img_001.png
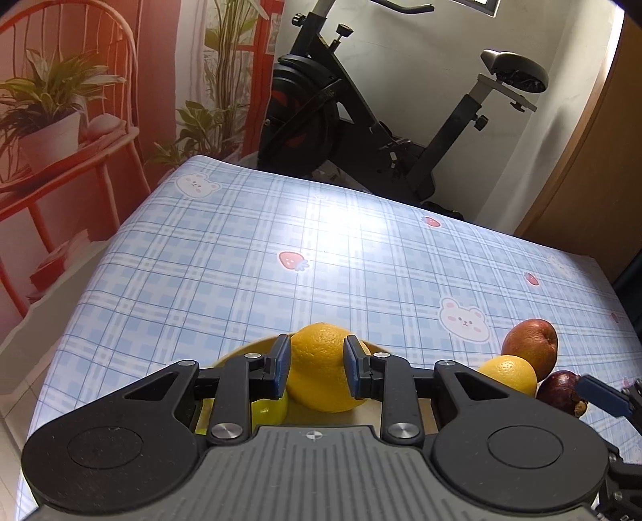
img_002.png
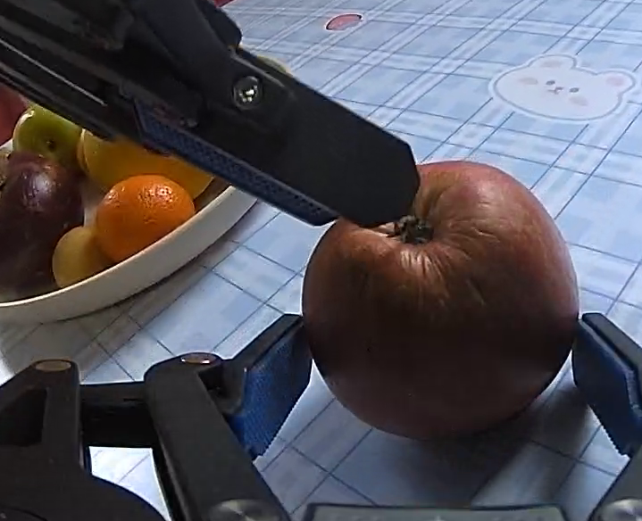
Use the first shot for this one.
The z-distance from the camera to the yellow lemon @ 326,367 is 16.6 centimetres.
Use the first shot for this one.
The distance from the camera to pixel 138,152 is 58.3 centimetres.
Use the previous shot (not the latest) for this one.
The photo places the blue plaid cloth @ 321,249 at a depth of 31.5 centimetres.
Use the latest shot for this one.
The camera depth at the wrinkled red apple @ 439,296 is 12.0 centimetres.
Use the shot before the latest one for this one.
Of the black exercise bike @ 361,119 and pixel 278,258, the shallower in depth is pixel 278,258.
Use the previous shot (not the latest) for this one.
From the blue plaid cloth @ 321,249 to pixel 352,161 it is 84.1 centimetres.
